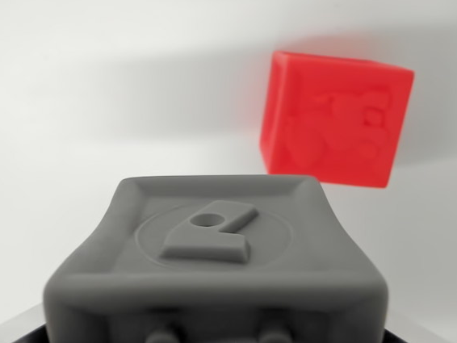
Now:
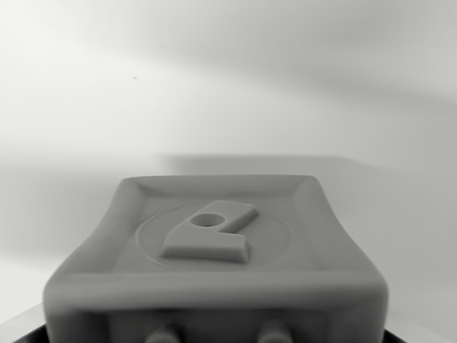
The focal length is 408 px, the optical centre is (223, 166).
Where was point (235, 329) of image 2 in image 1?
moved
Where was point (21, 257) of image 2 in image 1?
out of view
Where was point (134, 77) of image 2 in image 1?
out of view
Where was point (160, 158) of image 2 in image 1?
out of view
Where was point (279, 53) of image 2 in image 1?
out of view
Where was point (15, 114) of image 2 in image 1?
out of view
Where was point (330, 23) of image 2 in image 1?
out of view
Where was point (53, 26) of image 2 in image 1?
out of view
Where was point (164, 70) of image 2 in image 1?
out of view
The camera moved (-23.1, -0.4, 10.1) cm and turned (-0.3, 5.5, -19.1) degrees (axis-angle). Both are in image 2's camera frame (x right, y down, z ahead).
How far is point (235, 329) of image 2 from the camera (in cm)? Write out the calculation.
Same point in image 1: it moved, so can't triangulate
Depth by eye ≈ 7.2 cm
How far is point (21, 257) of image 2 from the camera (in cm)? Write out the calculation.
Same point in image 1: out of view, so can't triangulate
Depth by eye ≈ 14.9 cm
